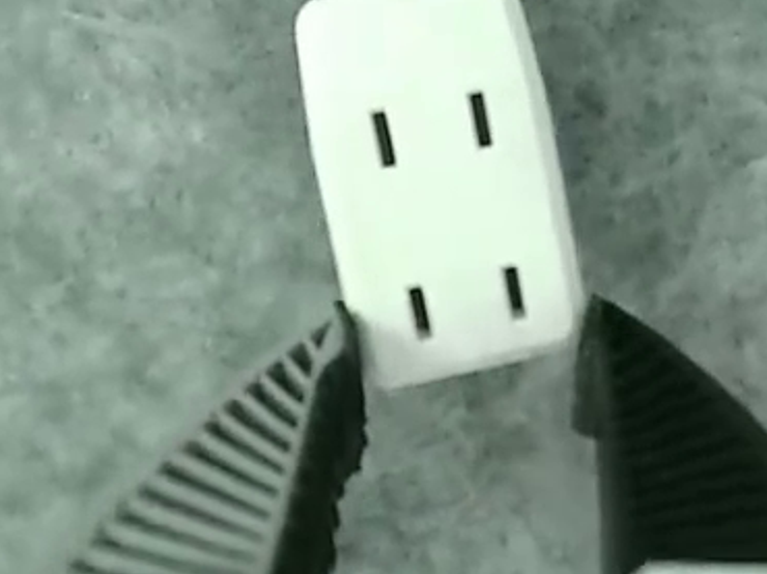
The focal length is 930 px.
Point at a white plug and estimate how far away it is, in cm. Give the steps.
Position in the image: (425, 100)
Edges: (318, 173), (551, 124)
Apparent span = sqrt((551 - 318)^2 + (173 - 124)^2) = 238 px
Actual span: about 2.9 cm
Depth = focal length * actual span / apparent span = 930 * 2.9 / 238 = 11.3 cm
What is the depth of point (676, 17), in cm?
13.7
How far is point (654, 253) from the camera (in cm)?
14.1
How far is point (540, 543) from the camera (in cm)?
14.3
